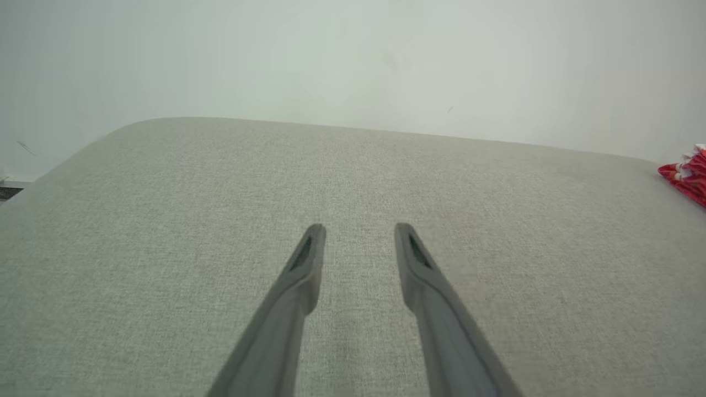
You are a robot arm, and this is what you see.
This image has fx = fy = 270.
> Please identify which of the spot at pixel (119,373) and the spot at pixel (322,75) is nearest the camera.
spot at pixel (119,373)
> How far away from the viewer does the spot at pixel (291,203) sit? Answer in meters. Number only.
0.239
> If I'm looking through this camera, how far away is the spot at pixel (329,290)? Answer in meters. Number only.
0.176
